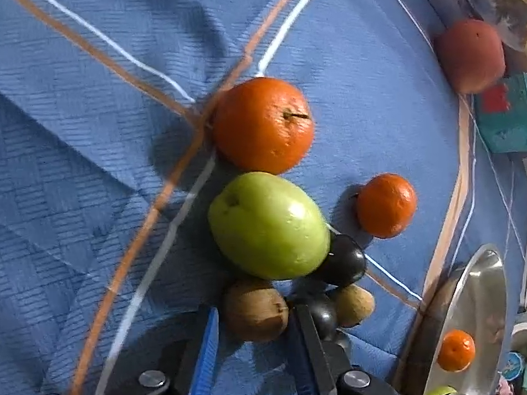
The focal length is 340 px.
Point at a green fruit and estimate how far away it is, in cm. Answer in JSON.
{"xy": [266, 226], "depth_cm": 11.3}
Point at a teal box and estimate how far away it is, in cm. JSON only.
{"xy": [507, 111], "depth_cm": 29.3}
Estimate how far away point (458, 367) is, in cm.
23.1
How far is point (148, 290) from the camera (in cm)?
12.0
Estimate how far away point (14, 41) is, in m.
0.088
